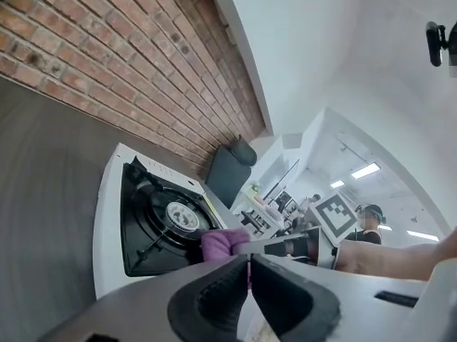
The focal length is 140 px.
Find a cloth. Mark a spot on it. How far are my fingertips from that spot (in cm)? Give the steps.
Where the fingertips would meet: at (256, 251), depth ≈ 11.0 cm
Cloth: at (223, 245), depth ≈ 19.2 cm
Ahead = object depth - fingertip depth = 19.2 - 11.0 = 8.2 cm
Right of the fingertips ≈ -4.1 cm
Down from the fingertips ≈ 3.1 cm
Total distance = √(ahead² + right² + down²) = √(8.2² + (-4.1)² + 3.1²) = 9.7 cm
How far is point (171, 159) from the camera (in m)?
0.681
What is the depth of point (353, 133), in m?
1.374
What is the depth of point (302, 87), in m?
1.110
